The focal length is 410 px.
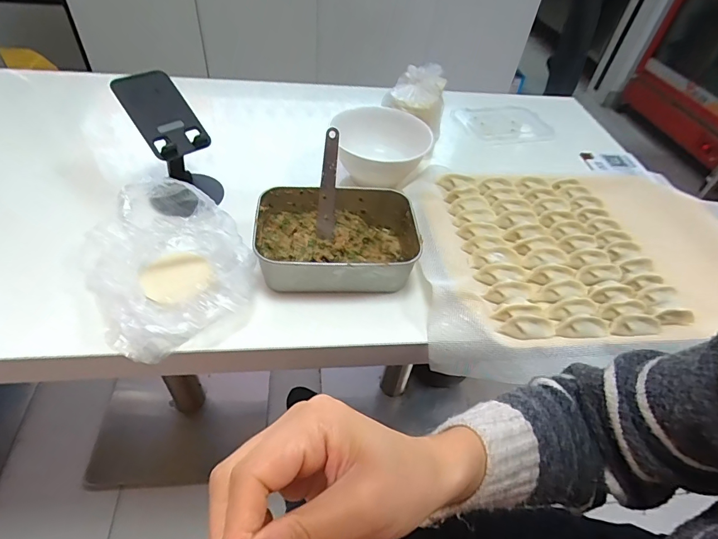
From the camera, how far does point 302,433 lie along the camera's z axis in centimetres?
17.9

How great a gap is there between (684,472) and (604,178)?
523 millimetres

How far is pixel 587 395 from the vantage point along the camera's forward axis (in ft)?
1.034

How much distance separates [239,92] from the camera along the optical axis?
0.873 meters

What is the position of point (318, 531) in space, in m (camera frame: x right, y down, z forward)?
(-0.016, 0.102, 0.160)

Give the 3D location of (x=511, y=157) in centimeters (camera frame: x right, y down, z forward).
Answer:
(29.2, -21.4, 78.3)

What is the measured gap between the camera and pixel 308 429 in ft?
0.593

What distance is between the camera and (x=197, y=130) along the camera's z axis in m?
0.487

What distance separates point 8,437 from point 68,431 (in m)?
0.134

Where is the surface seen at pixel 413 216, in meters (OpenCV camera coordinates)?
(0.063, -0.062, 0.473)

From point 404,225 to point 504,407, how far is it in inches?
10.26

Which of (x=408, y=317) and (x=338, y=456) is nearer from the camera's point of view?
(x=338, y=456)

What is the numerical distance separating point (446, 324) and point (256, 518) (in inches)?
11.99

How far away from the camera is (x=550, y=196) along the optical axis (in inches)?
23.24

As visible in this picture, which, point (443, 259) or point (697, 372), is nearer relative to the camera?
point (697, 372)

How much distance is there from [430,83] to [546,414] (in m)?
0.546

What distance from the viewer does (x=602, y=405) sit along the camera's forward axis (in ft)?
0.989

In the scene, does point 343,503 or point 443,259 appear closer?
point 343,503

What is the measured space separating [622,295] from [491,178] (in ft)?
0.765

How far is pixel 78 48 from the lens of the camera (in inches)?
75.88

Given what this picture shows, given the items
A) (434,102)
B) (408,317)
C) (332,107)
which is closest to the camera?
(408,317)

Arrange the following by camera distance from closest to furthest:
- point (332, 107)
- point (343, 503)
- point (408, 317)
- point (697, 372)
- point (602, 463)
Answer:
point (343, 503) → point (697, 372) → point (602, 463) → point (408, 317) → point (332, 107)

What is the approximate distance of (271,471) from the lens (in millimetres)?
168
